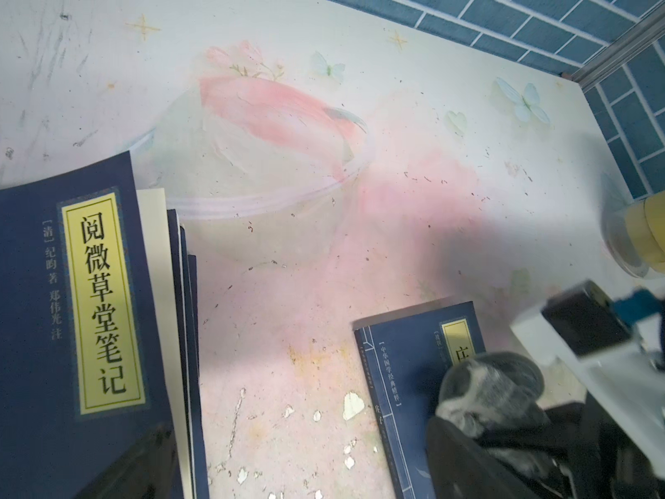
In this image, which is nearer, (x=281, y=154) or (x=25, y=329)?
(x=25, y=329)

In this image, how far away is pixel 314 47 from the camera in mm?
342

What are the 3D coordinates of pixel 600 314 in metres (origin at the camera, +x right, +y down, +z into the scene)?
(0.153, 0.036, 0.179)

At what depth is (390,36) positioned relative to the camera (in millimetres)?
412

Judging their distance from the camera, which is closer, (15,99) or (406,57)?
(15,99)

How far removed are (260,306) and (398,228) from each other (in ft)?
0.535

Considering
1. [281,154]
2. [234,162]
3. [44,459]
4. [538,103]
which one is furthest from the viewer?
[538,103]

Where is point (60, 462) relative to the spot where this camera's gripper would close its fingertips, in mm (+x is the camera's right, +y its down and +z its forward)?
(-106, 30, 11)

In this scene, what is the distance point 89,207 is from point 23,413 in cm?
9.0

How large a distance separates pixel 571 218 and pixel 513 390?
1.150 feet

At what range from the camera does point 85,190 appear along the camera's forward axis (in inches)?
4.74

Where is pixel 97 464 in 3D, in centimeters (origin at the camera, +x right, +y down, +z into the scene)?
(-10.2, 8.7, 10.5)

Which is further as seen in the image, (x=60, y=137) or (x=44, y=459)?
(x=60, y=137)

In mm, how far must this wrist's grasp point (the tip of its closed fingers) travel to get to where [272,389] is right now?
118

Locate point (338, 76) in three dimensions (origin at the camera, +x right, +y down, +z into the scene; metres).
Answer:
(0.003, -0.188, 0.341)

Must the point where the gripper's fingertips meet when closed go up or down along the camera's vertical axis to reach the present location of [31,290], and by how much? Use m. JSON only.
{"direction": "up", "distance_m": 0.038}

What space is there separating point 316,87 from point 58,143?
24.4cm

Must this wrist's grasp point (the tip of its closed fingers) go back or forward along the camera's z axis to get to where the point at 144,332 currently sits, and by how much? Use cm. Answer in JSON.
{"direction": "forward", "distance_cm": 2.2}

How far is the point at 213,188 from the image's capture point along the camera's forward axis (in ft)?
0.752

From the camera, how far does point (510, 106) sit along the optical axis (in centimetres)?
48.5

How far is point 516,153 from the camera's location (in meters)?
0.447

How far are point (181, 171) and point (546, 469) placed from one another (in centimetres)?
32.9

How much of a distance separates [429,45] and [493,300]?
0.354 metres

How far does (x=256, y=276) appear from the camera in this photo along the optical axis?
0.220 m

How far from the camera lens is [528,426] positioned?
0.205 meters

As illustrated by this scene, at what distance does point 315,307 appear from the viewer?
233 mm

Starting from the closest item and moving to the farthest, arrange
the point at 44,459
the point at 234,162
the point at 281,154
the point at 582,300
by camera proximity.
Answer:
the point at 44,459
the point at 582,300
the point at 234,162
the point at 281,154
